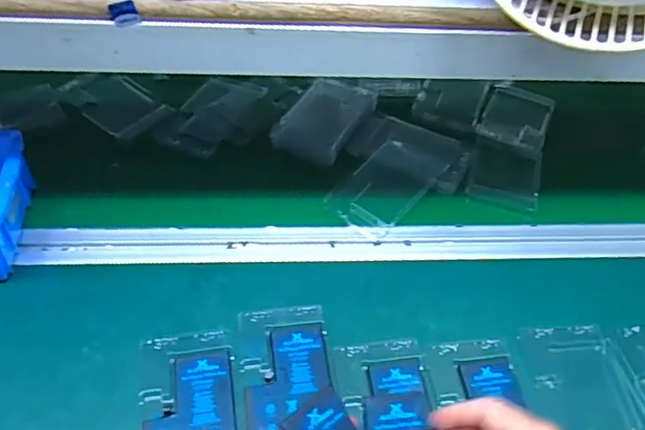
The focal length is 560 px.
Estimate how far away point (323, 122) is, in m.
0.623
